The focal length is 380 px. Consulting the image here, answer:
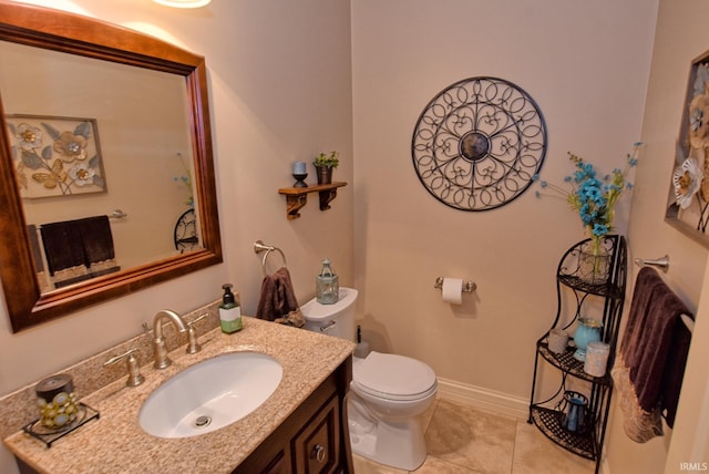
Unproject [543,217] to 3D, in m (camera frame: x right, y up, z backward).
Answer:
(1.02, 0.10, -2.06)

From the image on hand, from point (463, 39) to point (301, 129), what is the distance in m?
1.01

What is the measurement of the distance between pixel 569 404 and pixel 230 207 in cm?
204

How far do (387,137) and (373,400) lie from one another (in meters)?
1.50

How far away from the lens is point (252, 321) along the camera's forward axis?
152 cm

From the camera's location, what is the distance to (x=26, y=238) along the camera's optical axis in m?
0.93

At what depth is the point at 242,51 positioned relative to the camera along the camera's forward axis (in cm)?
151

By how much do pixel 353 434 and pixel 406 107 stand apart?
6.24ft

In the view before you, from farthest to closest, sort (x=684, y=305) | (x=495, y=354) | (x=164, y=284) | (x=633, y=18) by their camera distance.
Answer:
(x=495, y=354) > (x=633, y=18) > (x=164, y=284) > (x=684, y=305)

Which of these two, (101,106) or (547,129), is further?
(547,129)

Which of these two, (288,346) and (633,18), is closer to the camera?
(288,346)

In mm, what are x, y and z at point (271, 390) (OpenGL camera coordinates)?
(-265, -494, -1232)

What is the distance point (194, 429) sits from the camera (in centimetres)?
116

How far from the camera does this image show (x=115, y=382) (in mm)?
1132

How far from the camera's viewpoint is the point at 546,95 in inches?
76.6

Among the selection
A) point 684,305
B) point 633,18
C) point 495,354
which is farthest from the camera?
point 495,354

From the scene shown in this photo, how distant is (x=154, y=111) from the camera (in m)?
1.24

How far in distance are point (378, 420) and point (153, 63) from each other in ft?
6.30

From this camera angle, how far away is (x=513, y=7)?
1.93 meters

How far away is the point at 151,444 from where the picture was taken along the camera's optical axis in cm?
90

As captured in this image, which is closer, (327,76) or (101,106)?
(101,106)

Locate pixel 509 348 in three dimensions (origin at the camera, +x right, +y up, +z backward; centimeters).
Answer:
(92, -67, -229)

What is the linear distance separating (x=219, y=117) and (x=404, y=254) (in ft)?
4.71
